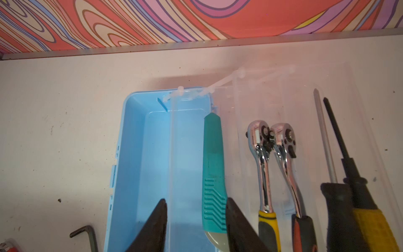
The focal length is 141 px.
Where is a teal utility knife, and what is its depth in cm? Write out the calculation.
Position in the image: (213, 174)
Edges: (202, 183), (225, 181)
Size in the image = √((225 - 202)² + (183 - 181)²) = 23 px
Real size ≈ 2.9 cm
Depth = focal length · real size / size in the image = 141 · 2.9 / 23 = 17.8 cm
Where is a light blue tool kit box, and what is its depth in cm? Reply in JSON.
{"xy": [142, 163], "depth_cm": 29.1}
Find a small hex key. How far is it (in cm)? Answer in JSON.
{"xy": [91, 235], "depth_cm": 26.6}
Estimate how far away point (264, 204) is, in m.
0.136
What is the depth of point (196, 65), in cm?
33.6
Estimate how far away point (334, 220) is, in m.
0.123
